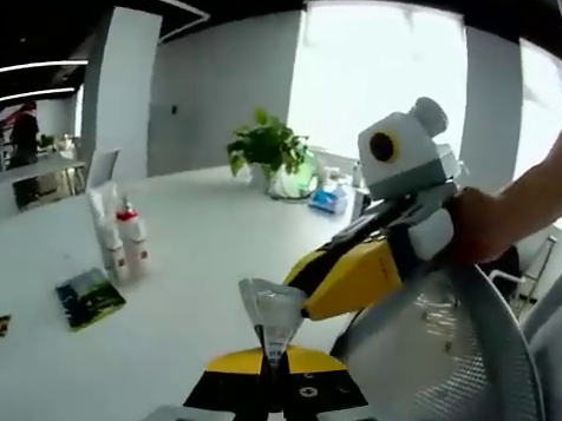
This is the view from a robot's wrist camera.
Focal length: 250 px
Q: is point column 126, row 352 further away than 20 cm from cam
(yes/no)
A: Yes.
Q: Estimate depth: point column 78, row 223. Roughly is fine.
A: I'd say 61 cm.
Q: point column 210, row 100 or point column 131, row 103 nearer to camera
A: Point column 131, row 103, I think.
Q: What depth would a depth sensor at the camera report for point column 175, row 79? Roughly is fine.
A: That's 308 cm.
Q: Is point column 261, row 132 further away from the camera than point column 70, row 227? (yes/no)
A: Yes.
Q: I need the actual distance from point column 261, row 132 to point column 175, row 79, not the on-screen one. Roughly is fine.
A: ~290 cm
